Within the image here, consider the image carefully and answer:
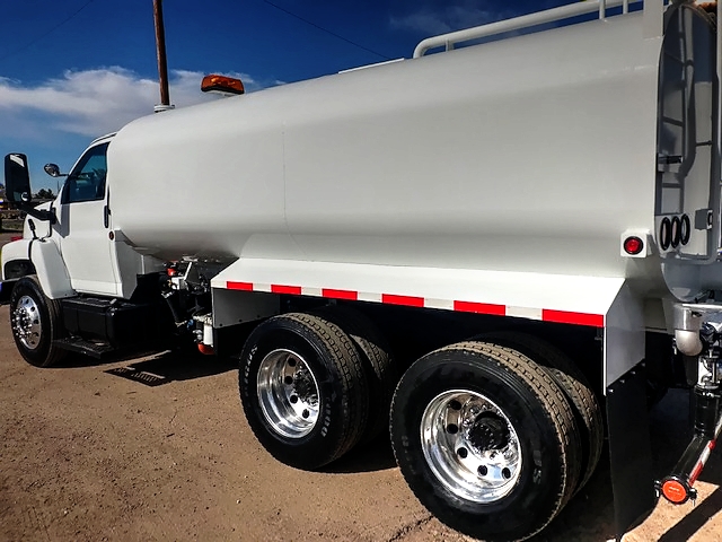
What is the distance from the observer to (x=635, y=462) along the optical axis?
3.14 meters

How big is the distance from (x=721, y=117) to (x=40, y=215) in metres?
6.54

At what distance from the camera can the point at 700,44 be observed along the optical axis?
10.7 feet

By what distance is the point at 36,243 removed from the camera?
22.7ft

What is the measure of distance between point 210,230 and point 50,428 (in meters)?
2.21

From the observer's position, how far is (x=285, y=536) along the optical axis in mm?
3502

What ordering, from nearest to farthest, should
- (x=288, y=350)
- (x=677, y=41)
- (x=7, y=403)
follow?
1. (x=677, y=41)
2. (x=288, y=350)
3. (x=7, y=403)

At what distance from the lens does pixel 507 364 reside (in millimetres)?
3211

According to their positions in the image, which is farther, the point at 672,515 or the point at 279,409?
the point at 279,409

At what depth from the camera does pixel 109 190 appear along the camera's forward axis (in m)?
5.69

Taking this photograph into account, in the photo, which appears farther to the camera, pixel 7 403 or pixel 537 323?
pixel 7 403

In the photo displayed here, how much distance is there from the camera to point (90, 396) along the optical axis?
19.9 feet

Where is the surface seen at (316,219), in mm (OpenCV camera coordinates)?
(-293, -337, 4078)

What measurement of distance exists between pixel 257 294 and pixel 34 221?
3.75 m

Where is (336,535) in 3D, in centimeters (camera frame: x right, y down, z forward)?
(-14, 149, 349)

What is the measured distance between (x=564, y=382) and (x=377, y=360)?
1.32 m

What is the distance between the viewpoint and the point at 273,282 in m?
4.47

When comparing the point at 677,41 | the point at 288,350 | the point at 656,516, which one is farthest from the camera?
the point at 288,350

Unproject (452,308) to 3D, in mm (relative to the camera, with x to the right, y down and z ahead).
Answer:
(514, 211, 3473)

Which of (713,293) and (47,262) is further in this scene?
(47,262)

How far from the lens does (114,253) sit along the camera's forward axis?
6172 millimetres

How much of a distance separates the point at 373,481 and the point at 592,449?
4.99 feet

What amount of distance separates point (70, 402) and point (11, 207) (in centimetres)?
240
